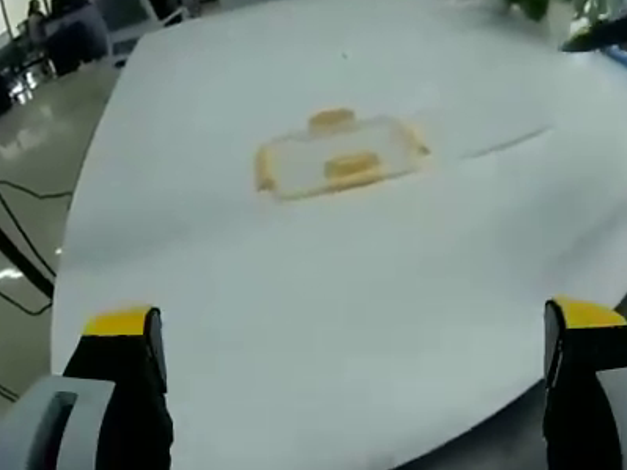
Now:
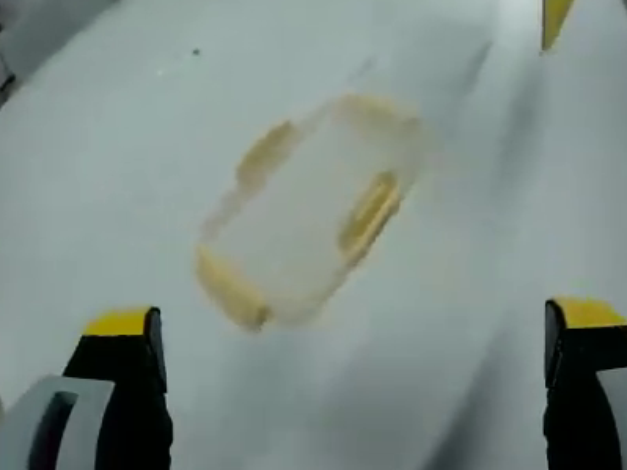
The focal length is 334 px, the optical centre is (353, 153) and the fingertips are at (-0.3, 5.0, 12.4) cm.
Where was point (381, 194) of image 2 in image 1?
[363, 162]
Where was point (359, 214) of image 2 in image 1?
[340, 162]
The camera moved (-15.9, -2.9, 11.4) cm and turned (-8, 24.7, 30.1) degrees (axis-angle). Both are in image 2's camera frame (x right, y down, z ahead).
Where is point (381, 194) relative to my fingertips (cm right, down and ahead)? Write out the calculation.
In image 1: (363, 162)
Lens distortion: small
With the camera's turn undone = (363, 162) rotated by (8, -24.7, -30.1) degrees = (209, 149)
Parallax in x = 209 - 381 = -172 px
Pixels from centre = 209 - 353 = -144 px
Depth = (focal length * move right - pixels from centre * move ahead) / parallax = (334 * (-15.9) - (-144) * 11.4) / (-172) = (-5310.6 - (-1641.6)) / (-172) = -3669 / (-172) = 21.3 cm
Right of the camera = (x - centre x) * depth / focal length = (381 - 353) * 21.3 / 334 = 1.8 cm
Down from the camera = (y - centre y) * depth / focal length = (194 - 153) * 21.3 / 334 = 2.6 cm
Offset = (right, down, depth) - fingertips = (1.8, 2.6, 21.3) - (-0.3, 5.0, 12.4) = (2.1, -2.4, 8.9) cm
Is that point where the fingertips would close? no
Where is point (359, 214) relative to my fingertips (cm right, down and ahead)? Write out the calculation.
In image 1: (340, 162)
Lens distortion: small
With the camera's turn undone = (340, 162) rotated by (8, -24.7, -30.1) degrees = (185, 162)
Parallax in x = 185 - 359 = -174 px
Pixels from centre = 185 - 353 = -168 px
Depth = (focal length * move right - pixels from centre * move ahead) / parallax = (334 * (-15.9) - (-168) * 11.4) / (-174) = (-5310.6 - (-1915.2)) / (-174) = -3395.4 / (-174) = 19.5 cm
Right of the camera = (x - centre x) * depth / focal length = (359 - 353) * 19.5 / 334 = 0.4 cm
Down from the camera = (y - centre y) * depth / focal length = (214 - 153) * 19.5 / 334 = 3.6 cm
Offset = (right, down, depth) - fingertips = (0.4, 3.6, 19.5) - (-0.3, 5.0, 12.4) = (0.7, -1.4, 7.1) cm
Is that point where the fingertips would close? no
